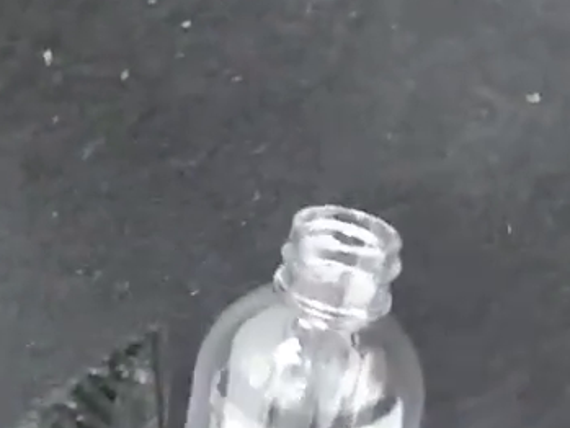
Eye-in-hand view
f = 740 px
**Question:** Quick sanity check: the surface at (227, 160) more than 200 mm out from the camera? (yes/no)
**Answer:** No

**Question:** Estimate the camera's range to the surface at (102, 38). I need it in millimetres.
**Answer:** Around 131 mm

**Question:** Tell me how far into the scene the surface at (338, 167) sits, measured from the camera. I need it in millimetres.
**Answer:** Around 138 mm

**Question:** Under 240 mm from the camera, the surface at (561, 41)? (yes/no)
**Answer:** Yes

